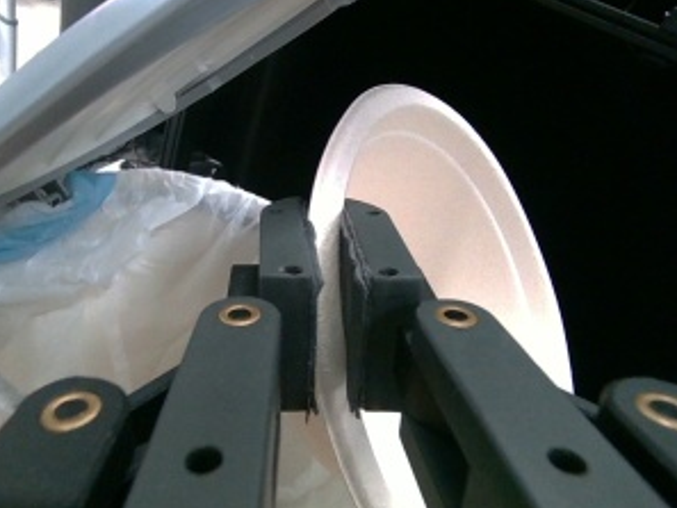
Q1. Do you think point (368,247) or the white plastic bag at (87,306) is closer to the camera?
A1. Point (368,247) is closest.

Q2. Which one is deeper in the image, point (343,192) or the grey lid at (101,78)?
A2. Point (343,192) is the more distant one.

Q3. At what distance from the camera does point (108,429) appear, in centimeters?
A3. It's about 5 cm away.

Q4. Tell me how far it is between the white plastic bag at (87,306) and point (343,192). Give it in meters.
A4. Close to 0.17 m.

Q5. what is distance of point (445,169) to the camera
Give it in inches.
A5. Roughly 8 in from the viewpoint.

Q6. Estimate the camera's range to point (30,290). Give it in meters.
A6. It's 0.19 m away.

